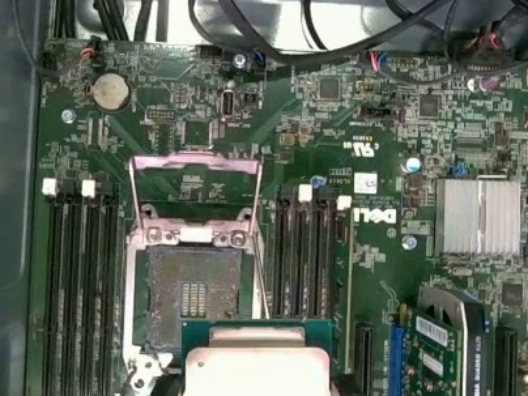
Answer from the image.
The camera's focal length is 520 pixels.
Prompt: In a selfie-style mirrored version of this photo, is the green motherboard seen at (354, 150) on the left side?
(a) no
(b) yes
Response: b

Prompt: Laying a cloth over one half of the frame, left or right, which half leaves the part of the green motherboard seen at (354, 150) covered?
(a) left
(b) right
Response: b

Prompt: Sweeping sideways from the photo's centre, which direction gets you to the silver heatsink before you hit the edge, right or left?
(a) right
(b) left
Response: a

